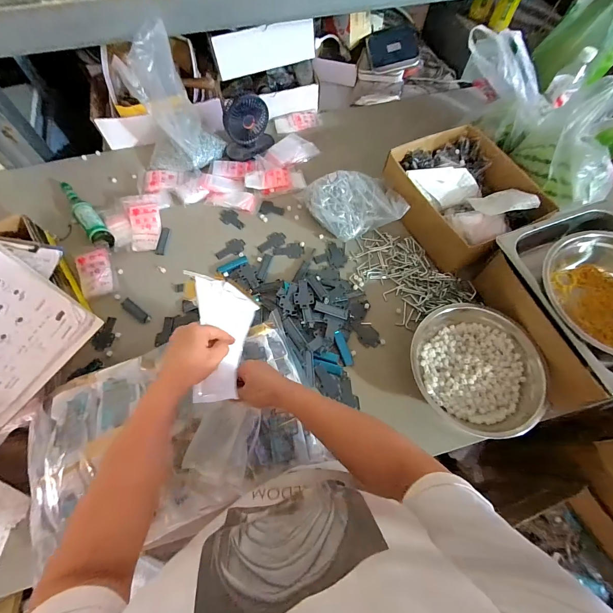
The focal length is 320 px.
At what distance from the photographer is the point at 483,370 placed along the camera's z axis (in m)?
0.63

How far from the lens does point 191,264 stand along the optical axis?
0.76m

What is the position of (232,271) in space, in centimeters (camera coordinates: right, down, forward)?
(-17.4, -8.2, 74.2)

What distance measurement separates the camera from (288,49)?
2.964 feet

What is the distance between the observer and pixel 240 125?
822 mm

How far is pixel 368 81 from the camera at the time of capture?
1.05 m

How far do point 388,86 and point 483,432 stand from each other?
3.507ft

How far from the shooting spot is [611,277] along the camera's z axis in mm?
623

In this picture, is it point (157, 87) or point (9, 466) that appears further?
point (157, 87)

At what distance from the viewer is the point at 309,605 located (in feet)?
0.75

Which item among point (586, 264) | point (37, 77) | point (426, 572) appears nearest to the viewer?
point (426, 572)

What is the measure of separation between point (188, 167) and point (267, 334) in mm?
546

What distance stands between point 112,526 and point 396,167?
822 millimetres

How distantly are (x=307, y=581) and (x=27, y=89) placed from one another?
147.5cm

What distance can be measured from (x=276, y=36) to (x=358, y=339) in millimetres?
871

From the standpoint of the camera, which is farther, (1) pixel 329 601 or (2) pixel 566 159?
(2) pixel 566 159

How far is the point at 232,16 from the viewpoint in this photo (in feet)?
2.48

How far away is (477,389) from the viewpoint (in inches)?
24.58

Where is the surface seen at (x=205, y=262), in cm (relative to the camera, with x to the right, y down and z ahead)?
(-24.5, -10.9, 76.6)

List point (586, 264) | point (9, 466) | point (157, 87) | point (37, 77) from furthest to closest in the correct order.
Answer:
point (37, 77) → point (157, 87) → point (586, 264) → point (9, 466)

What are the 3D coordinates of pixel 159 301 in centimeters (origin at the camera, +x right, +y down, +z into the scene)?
(-33.6, -1.3, 71.9)

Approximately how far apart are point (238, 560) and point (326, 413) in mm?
206

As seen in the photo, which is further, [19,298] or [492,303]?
[492,303]
